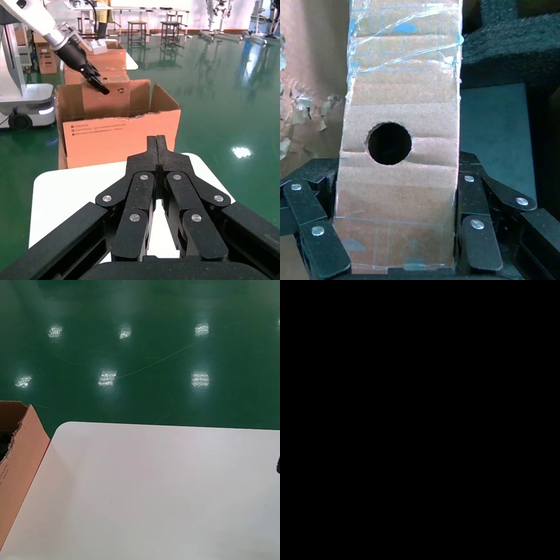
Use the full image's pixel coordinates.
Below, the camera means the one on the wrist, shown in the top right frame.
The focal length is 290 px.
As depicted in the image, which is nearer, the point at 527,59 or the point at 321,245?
the point at 321,245

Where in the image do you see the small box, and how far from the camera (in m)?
(399, 122), 0.127 m

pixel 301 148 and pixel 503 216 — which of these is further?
pixel 301 148

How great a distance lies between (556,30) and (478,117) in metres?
0.143

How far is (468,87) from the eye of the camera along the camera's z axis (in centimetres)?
42.4

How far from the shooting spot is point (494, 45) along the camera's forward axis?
337mm

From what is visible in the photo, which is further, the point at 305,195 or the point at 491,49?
the point at 491,49

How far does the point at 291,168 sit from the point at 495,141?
0.281 meters

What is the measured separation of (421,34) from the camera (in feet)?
0.432

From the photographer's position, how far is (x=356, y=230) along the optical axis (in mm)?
123

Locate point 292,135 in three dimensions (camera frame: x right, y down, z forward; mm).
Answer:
(-105, -3, 230)

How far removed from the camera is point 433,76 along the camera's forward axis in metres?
0.129

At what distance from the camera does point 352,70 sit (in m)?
0.131

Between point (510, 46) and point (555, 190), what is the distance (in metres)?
0.241

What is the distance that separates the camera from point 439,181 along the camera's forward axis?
0.123 meters

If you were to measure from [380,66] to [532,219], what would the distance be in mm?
87

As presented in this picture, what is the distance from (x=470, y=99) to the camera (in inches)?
16.81

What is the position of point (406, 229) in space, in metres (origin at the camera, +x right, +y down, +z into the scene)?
(-0.006, 0.037, 0.121)
